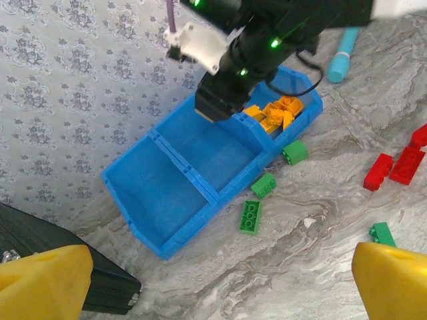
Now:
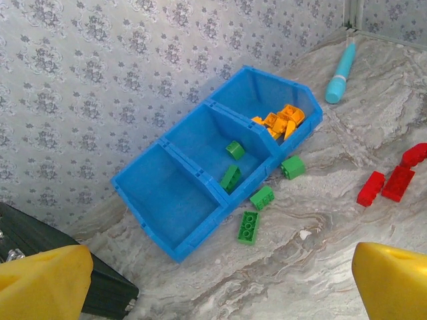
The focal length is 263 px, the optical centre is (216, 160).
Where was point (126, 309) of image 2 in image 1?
[129, 304]
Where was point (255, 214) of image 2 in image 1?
[257, 203]
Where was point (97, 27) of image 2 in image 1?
[80, 12]
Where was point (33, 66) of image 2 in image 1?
[15, 58]
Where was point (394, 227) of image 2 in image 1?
[403, 211]
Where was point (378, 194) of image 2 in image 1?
[386, 177]
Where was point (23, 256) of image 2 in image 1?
[18, 257]
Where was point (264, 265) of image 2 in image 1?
[267, 255]
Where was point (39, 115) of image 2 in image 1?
[28, 110]
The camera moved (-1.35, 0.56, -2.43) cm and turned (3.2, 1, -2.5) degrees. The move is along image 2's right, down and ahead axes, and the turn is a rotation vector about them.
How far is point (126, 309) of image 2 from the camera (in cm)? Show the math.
Same point in image 1: (129, 304)
Lens distortion: small
With the camera's turn undone = (129, 304) rotated by (-3.2, -1, 2.5) degrees = (114, 320)
Shift in x = 114 - 126 = -12 px
Pixels from centre = 114 - 216 = -102 px
Depth = (focal length × move right - pixels from centre × move ahead) / shift = (263 × (-1.35) - (-102) × (-2.43)) / (-12) = (-355.05 - 247.86) / (-12) = -602.91 / (-12) = 50.2 cm
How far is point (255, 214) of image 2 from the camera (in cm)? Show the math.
Same point in image 1: (257, 203)
Lens distortion: small
With the camera's turn undone = (257, 203) rotated by (-3.2, -1, 2.5) degrees = (250, 220)
Shift in y = 220 - 214 = 6 px, too small to triangulate
Estimated depth ≈ 54.0 cm
